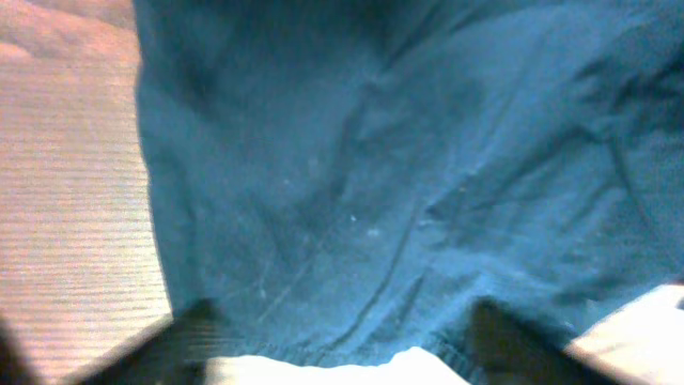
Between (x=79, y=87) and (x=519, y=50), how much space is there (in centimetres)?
19.5

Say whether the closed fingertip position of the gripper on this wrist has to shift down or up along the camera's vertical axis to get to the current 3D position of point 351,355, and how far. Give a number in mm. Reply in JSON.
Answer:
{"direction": "down", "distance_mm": 66}

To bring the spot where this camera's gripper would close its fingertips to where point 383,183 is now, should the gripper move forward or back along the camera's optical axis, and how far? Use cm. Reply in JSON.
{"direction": "forward", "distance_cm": 8.1}

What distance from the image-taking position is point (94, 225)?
0.166m

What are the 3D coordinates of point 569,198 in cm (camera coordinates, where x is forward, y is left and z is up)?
(19.5, -12.7, -0.3)

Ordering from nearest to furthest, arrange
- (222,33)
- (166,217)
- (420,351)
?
(222,33), (166,217), (420,351)

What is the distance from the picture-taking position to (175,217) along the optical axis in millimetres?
171

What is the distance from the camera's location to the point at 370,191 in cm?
17.7

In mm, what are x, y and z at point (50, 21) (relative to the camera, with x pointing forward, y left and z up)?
(134, 115, 67)

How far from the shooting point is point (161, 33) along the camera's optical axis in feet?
0.462

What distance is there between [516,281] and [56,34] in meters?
0.260

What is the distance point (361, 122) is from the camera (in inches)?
6.41

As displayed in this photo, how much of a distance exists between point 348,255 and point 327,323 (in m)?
0.045

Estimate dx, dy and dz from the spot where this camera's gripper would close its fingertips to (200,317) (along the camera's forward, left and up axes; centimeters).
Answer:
(-1.4, 3.3, 0.5)

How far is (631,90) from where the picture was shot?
17.6 centimetres

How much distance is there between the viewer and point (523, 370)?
0.215 feet

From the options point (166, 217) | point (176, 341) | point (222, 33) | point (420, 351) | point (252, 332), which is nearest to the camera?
point (176, 341)

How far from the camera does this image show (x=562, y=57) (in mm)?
166

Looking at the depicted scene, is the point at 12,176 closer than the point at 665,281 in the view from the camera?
Yes

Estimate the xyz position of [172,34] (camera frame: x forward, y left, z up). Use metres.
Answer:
(0.142, 0.071, 0.065)

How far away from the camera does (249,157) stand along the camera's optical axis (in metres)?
0.165

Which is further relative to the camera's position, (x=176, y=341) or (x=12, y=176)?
(x=12, y=176)

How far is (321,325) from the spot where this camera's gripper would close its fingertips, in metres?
0.113

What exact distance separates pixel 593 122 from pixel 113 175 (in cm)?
24.0

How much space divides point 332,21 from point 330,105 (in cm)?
3.5

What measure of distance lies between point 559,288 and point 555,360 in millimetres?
188

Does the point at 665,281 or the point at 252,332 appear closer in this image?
the point at 252,332
